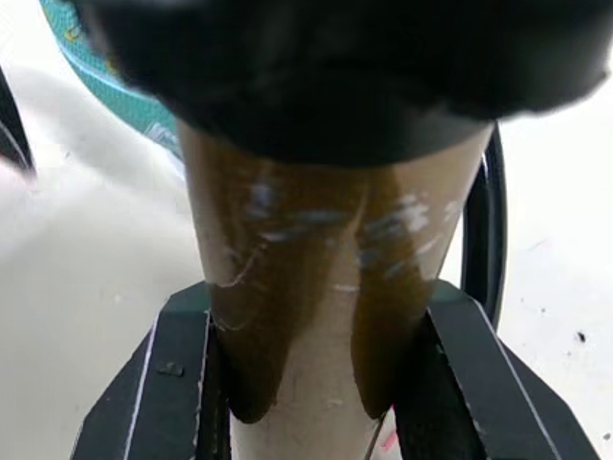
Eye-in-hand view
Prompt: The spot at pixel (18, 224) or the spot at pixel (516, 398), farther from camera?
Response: Of the pair the spot at pixel (18, 224) and the spot at pixel (516, 398), the one farther out is the spot at pixel (18, 224).

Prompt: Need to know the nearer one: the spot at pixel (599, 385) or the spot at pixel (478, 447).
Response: Of the spot at pixel (599, 385) and the spot at pixel (478, 447), nearest the camera position is the spot at pixel (478, 447).

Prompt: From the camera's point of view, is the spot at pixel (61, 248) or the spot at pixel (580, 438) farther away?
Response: Of the spot at pixel (580, 438) and the spot at pixel (61, 248), the one with the larger depth is the spot at pixel (61, 248).

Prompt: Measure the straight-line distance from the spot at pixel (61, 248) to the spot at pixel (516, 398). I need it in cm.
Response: The estimated distance from the spot at pixel (516, 398) to the spot at pixel (61, 248) is 18.3 centimeters.

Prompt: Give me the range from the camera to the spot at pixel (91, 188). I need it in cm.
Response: The camera sees the spot at pixel (91, 188) at a depth of 22.4 centimeters.

